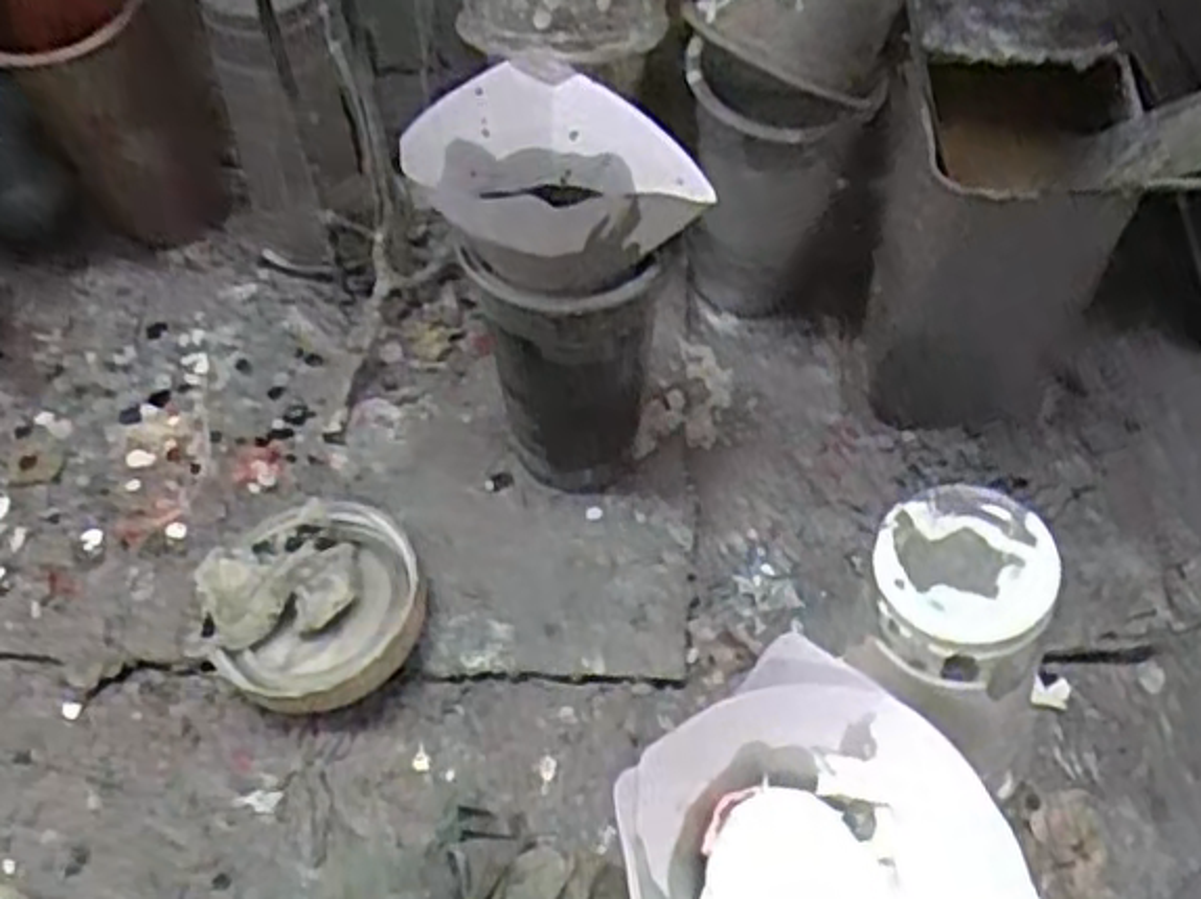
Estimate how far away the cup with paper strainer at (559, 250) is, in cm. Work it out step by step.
Endpoints: (460, 84), (620, 474)
Physical size ≈ 19.2 cm
Apparent size = √((620 - 460)² + (474 - 84)²) = 422 px
Focal length ≈ 1230 px
Depth = focal length × physical size / apparent size = 1230 × 19.2 / 422 = 56.0 cm
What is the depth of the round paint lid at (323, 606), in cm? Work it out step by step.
Endpoints: (196, 593), (426, 593)
Physical size ≈ 10.8 cm
Apparent size = 426 - 196 = 230 px
Depth = focal length × physical size / apparent size = 1230 × 10.8 / 230 = 57.8 cm
